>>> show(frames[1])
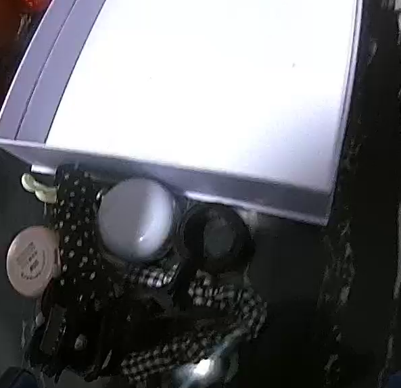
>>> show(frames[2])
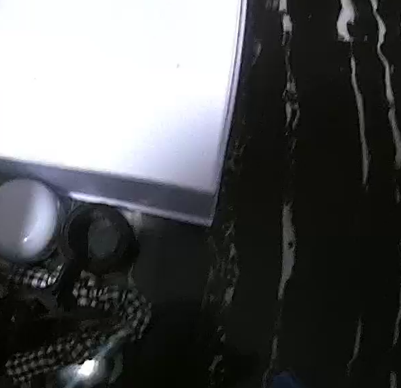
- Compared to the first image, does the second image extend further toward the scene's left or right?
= right
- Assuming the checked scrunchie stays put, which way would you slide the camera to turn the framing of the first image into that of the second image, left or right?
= right
